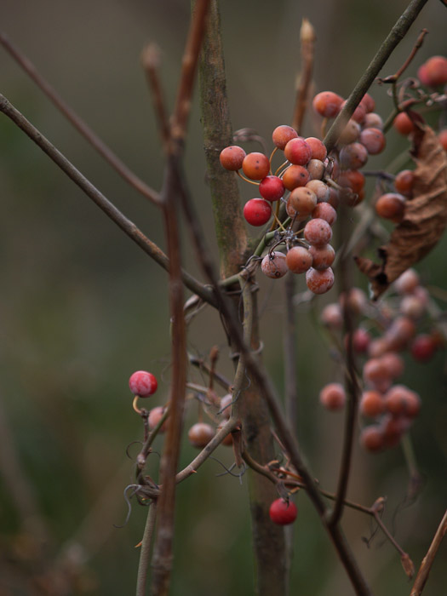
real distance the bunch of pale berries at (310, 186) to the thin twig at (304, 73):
81 mm
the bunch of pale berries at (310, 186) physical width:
39 mm
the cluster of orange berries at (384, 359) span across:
44 mm
